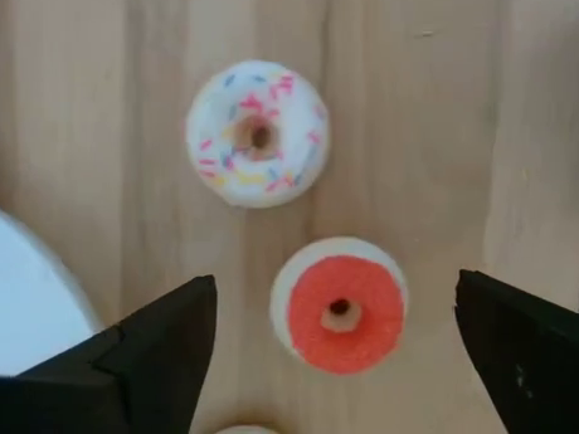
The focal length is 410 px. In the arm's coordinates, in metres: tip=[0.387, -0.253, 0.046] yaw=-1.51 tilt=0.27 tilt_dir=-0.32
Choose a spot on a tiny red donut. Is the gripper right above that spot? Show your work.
Tiny red donut: pixel (346, 277)
Where the gripper would land: (314, 256)
Gap right in the image ≈ 0.011 m
Gap up in the image ≈ -0.008 m
Image right, in the arm's axes = (cos(yaw), sin(yaw)) = (cos(-1.51), sin(-1.51)) = (0.061, -0.998)
Image up, in the arm's axes = (-sin(yaw), cos(yaw)) = (0.998, 0.061)
Move = gap right * image right + gap up * image up = 0.011 * (0.061, -0.998) + (-0.008) * (0.998, 0.061) = (-0.007, -0.011) m
Target = tip + move = (0.387, -0.253) + (-0.007, -0.011) = (0.380, -0.264) m
Length of the move = sqrt((-0.007)^2 + (-0.011)^2) = 0.013 m
Lined up (within 0.02 m)? 0.013 < 0.02, so yes
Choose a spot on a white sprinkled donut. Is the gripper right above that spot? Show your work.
White sprinkled donut: pixel (257, 121)
Where the gripper would land: (314, 256)
Gap right in the image ≈ -0.019 m
Gap up in the image ≈ 0.046 m
Image right, in the arm's axes = (cos(yaw), sin(yaw)) = (cos(-1.51), sin(-1.51)) = (0.061, -0.998)
Image up, in the arm's axes = (-sin(yaw), cos(yaw)) = (0.998, 0.061)
Move = gap right * image right + gap up * image up = -0.019 * (0.061, -0.998) + 0.046 * (0.998, 0.061) = (0.045, 0.022) m
Target = tip + move = (0.387, -0.253) + (0.045, 0.022) = (0.432, -0.231) m
Length of the move = sqrt(0.045^2 + 0.022^2) = 0.050 m
Lined up (within 0.02 m)? 0.050 >= 0.02, so no
